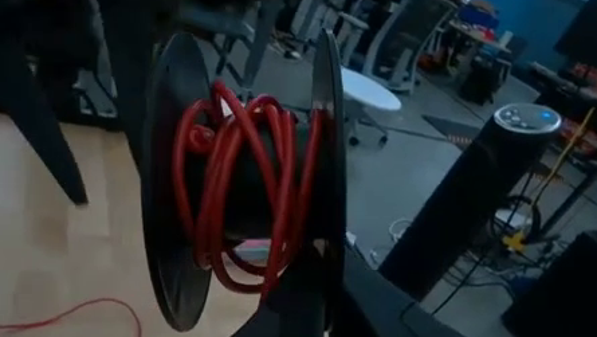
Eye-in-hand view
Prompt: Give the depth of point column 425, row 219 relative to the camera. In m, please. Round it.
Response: approximately 1.06 meters

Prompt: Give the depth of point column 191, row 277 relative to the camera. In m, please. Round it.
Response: approximately 0.12 meters

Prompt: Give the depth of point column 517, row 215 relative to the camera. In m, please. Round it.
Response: approximately 2.53 meters

